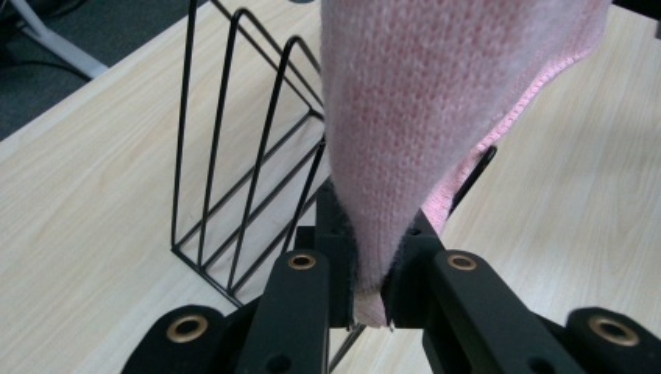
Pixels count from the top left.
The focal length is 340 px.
What's the camera's distance to the spot at (117, 59)? Tell me briefly.
About 53 in.
How far from the knit at (421, 117) is the spot at (47, 49)? Tell me briefly. It may not be in the frame, in which case answer can't see it.
About 72 in.
What's the camera's distance to the spot at (314, 123)? Tell me briefly.
About 14 in.
